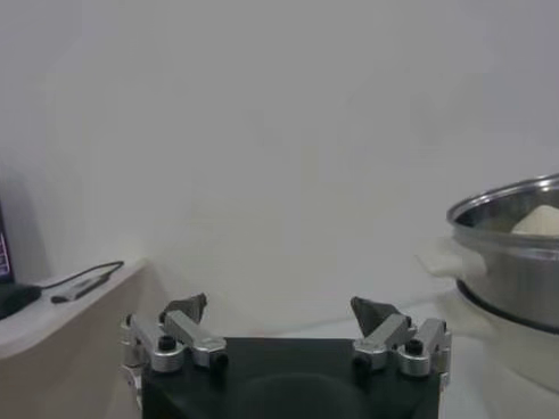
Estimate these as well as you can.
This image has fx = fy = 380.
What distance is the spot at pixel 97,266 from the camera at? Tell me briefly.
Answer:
The camera is separated from the spot at pixel 97,266 by 68.1 cm.
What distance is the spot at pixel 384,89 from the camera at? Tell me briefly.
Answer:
The camera is separated from the spot at pixel 384,89 by 66.8 cm.
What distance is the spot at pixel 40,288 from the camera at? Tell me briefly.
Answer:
The camera is separated from the spot at pixel 40,288 by 56.8 cm.
